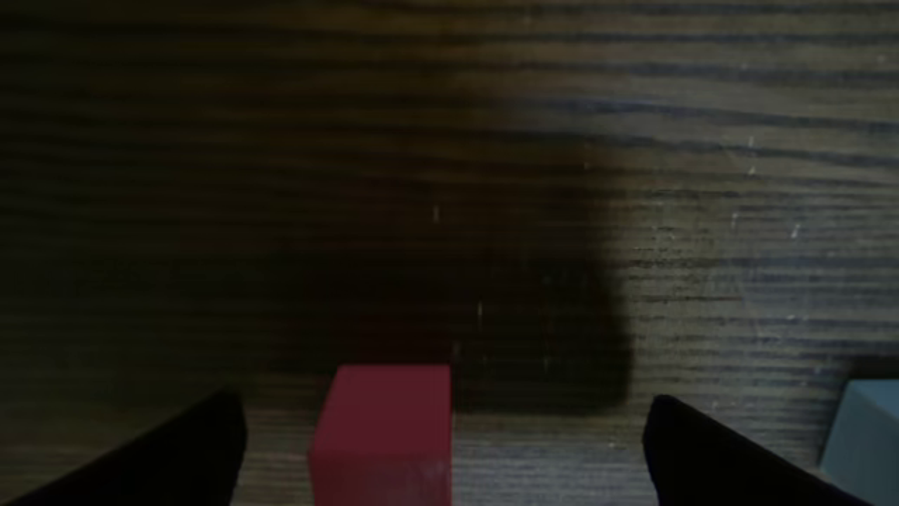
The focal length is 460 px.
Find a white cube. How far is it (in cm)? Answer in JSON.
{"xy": [864, 436], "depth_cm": 9.9}
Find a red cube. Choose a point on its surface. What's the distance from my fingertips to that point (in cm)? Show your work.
Where the fingertips would meet: at (440, 422), depth ≈ 9.6 cm
Red cube: at (381, 427), depth ≈ 8.8 cm
Forward = object depth − fingertip depth = 8.8 − 9.6 = -0.8 cm
Right of the fingertips ≈ -1.2 cm
Down from the fingertips ≈ -0.2 cm
Straight-line distance = √(forward² + right² + down²) = √((-0.8)² + (-1.2)² + (-0.2)²) = 1.5 cm
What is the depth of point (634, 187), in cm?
9.0
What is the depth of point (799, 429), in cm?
10.7
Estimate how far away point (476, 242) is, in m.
0.095
